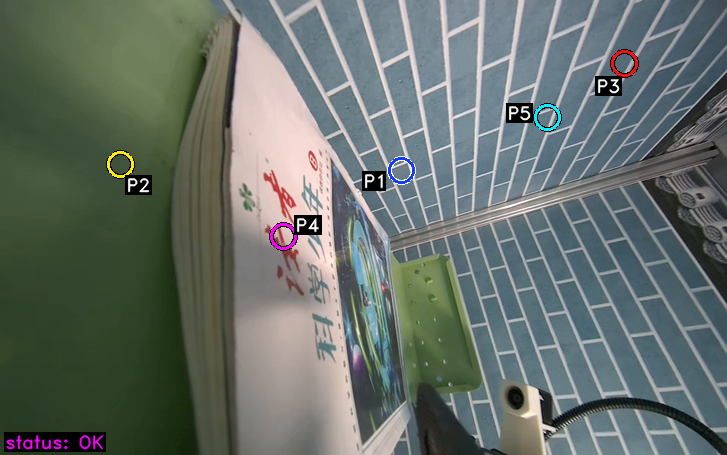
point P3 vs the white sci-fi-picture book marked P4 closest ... the white sci-fi-picture book marked P4
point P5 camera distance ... 17.1 in
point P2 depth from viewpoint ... 2.7 in
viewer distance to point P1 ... 20.1 in
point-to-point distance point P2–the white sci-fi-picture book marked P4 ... 1.9 in
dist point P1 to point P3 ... 13.4 in
